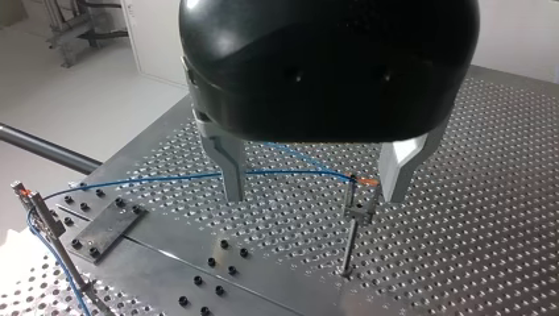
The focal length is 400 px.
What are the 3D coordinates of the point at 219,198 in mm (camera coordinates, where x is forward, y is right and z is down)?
(595, -94, 47)

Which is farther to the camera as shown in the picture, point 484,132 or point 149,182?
point 484,132

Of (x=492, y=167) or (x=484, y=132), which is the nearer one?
(x=492, y=167)

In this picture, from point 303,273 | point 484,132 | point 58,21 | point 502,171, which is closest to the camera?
point 303,273

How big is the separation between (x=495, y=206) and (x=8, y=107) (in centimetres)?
215.9

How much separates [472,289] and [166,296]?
372 millimetres

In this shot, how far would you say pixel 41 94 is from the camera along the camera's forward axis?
2.033 metres

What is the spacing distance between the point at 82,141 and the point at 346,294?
1627 millimetres

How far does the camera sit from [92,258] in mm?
509

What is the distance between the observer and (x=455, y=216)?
583 mm

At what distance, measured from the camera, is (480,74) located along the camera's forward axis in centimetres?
88.6

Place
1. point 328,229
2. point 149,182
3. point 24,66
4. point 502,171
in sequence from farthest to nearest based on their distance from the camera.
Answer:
1. point 24,66
2. point 502,171
3. point 149,182
4. point 328,229

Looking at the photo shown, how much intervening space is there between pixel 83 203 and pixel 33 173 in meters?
1.299

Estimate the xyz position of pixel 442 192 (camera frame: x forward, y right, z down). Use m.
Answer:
(0.618, 0.245, 0.040)

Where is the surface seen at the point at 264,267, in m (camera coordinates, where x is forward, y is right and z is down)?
(0.510, -0.024, 0.129)

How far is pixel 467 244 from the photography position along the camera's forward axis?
54.7cm

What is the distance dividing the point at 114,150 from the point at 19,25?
5.035 feet

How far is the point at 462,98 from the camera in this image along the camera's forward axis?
0.815 meters

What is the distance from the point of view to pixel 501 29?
1.023 m

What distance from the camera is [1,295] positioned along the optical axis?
1.551 feet

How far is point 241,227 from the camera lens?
21.93 inches

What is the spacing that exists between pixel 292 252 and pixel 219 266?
0.096 meters
